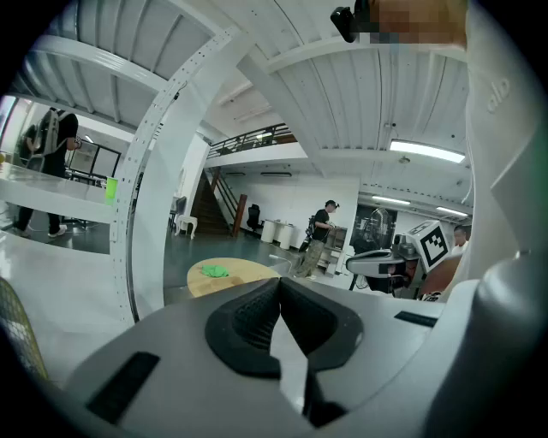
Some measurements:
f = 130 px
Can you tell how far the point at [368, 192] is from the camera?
13.1 feet.
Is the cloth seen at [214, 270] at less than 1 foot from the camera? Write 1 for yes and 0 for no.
0
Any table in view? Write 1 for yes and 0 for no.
1
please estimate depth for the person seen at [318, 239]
8.4 feet.
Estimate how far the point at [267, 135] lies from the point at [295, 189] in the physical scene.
6.9 feet.
